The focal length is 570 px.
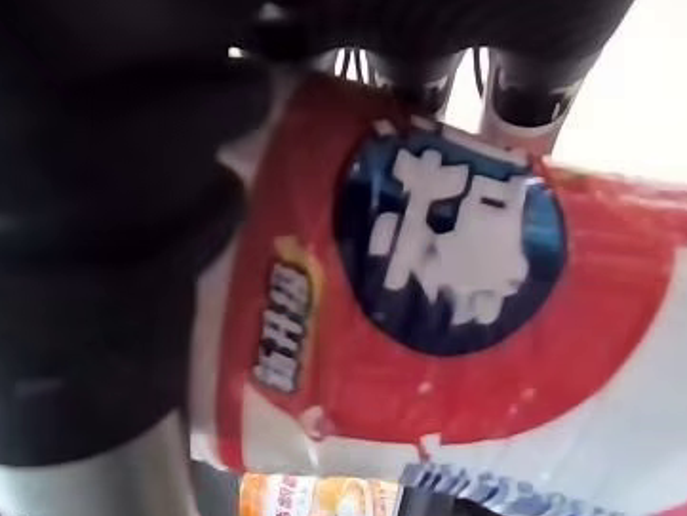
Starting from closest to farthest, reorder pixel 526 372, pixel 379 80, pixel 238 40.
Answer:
pixel 238 40, pixel 526 372, pixel 379 80

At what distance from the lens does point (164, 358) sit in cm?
6.4

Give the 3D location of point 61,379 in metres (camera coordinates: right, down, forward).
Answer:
(-0.030, 0.013, 0.058)

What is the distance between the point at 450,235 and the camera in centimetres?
8.1

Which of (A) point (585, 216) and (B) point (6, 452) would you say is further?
(A) point (585, 216)

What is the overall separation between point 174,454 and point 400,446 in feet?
0.103

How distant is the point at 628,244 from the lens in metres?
0.083

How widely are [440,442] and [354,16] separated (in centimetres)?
6.0

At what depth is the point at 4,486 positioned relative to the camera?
64 millimetres

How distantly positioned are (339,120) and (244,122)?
0.94 inches

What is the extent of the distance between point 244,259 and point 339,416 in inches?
1.00

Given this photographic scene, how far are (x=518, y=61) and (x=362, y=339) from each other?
0.056 metres

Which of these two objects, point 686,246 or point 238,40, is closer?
point 238,40

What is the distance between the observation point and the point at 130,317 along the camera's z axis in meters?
0.058

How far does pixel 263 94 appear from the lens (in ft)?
0.210

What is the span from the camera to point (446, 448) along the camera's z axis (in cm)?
7.9

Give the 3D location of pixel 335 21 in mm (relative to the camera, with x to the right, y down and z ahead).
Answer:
(-1, -32, 83)

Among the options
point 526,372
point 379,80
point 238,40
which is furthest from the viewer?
point 379,80

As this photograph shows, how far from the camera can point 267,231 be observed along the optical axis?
77 millimetres

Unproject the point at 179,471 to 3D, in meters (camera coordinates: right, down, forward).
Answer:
(-0.022, 0.029, 0.074)

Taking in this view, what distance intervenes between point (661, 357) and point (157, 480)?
70 mm

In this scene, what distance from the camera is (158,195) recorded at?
5.5 cm

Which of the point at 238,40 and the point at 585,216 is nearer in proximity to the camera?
the point at 238,40
